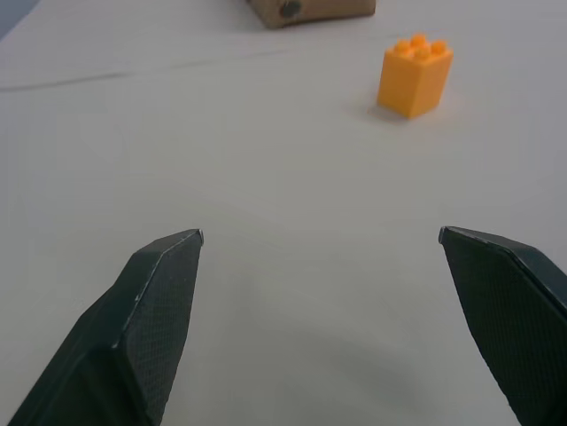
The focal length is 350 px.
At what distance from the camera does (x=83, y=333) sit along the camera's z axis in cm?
5.7

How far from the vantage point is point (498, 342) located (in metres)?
0.07

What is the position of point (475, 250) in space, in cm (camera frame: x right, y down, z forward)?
(4.6, 0.9, 8.3)

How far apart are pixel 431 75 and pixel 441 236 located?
0.15 m

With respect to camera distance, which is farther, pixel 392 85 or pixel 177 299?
pixel 392 85

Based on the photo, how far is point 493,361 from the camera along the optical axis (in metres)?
0.07

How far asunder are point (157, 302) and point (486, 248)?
72 millimetres

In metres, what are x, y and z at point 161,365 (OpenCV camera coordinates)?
(-0.024, 0.030, 0.068)

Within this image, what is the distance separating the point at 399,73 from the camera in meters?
0.22

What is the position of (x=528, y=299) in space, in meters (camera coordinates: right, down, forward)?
(0.046, 0.016, 0.065)

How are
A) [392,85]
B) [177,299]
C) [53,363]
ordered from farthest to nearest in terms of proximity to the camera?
[392,85]
[177,299]
[53,363]

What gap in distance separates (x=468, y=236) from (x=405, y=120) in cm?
15.7

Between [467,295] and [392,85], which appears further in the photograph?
[392,85]

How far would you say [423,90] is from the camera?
21.7cm

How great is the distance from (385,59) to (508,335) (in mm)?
198

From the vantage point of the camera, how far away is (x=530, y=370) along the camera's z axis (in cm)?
6.5

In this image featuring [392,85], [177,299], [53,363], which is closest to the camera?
[53,363]

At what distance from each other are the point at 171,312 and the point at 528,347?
0.07 metres

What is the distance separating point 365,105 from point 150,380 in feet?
0.73

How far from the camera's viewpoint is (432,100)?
22.9 cm

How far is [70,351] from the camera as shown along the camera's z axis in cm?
5.5

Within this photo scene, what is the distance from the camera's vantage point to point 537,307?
63 mm

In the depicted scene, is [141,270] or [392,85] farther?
[392,85]
